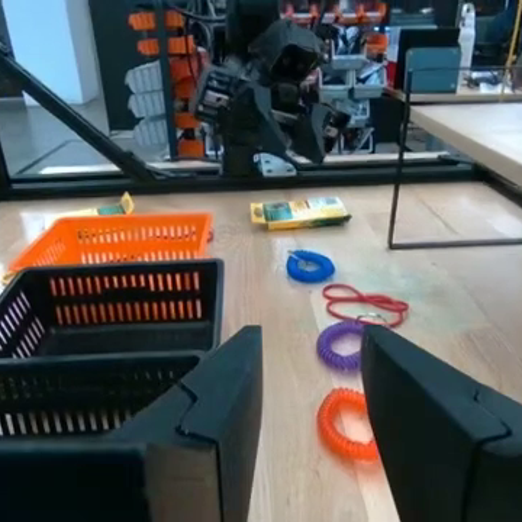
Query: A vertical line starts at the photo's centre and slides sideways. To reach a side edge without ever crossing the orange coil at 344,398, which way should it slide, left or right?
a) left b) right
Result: a
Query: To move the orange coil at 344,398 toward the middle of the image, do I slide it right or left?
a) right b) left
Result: b
